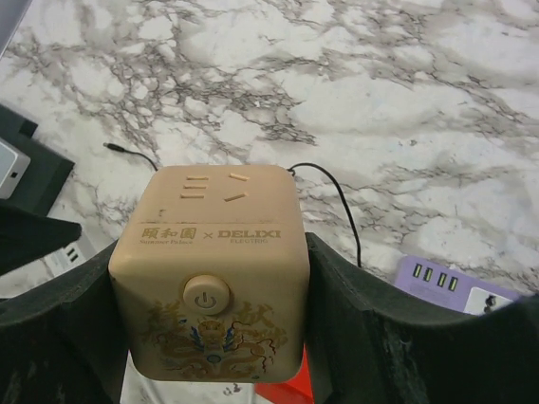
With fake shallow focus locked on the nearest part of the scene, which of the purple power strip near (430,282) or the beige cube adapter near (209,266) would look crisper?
the beige cube adapter
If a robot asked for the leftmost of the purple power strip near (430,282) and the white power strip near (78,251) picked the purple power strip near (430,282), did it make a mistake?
yes
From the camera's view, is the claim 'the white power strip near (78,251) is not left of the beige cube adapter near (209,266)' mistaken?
yes
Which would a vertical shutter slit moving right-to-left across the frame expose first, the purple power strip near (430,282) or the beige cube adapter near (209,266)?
the purple power strip
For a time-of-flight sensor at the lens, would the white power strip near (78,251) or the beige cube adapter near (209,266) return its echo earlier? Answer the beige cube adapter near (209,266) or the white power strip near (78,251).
the beige cube adapter
